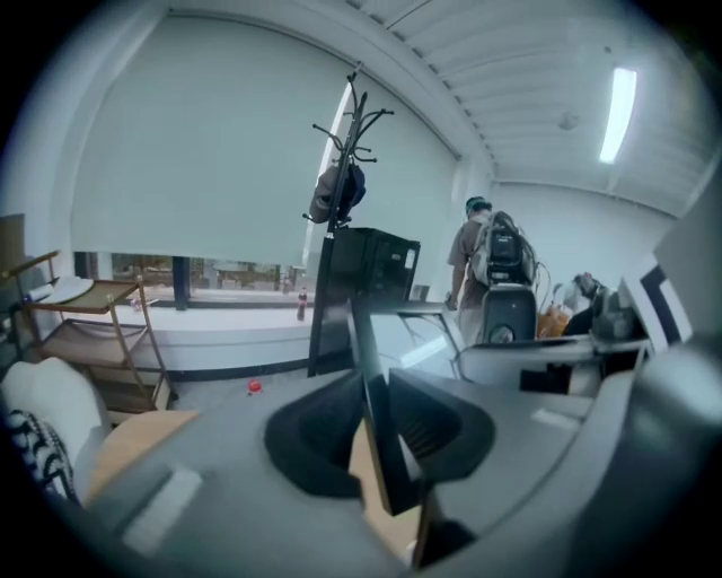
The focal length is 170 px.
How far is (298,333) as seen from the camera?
3.319 feet

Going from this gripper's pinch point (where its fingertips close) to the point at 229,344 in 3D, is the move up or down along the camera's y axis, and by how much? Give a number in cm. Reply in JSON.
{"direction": "down", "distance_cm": 28.8}

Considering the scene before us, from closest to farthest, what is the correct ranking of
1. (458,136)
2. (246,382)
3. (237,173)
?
(237,173)
(246,382)
(458,136)

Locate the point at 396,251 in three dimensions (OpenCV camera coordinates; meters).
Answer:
(0.145, -0.163, 0.822)

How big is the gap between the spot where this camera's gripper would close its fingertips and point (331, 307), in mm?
832

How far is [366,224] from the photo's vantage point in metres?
1.301

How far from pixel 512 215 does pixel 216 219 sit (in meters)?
3.420

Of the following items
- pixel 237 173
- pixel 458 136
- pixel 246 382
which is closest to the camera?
pixel 237 173

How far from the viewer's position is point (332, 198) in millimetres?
651

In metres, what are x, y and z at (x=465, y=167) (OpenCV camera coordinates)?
(1.250, -1.486, 1.738)

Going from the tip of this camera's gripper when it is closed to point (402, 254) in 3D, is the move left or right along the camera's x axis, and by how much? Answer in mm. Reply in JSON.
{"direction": "right", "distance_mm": 172}

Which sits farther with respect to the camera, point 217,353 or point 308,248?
point 308,248

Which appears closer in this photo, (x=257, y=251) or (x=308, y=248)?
(x=257, y=251)

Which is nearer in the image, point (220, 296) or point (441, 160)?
point (220, 296)

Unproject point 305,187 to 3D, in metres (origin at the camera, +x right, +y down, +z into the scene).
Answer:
(-0.394, -0.613, 0.964)

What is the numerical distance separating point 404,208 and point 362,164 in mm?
562

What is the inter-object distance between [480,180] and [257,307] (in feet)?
9.738

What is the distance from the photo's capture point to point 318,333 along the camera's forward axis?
0.759m

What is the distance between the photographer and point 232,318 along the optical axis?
860 mm

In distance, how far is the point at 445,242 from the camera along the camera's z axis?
2.016 meters

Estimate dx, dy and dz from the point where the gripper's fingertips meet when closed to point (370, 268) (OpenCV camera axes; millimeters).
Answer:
(8, -125, 638)

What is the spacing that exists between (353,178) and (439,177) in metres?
1.545

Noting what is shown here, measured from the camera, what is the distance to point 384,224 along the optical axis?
1404mm

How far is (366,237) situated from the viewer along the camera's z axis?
0.737 metres

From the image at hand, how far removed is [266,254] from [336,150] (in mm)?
845

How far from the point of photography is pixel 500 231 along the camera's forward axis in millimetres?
759

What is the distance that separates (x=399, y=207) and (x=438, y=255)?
2.977ft
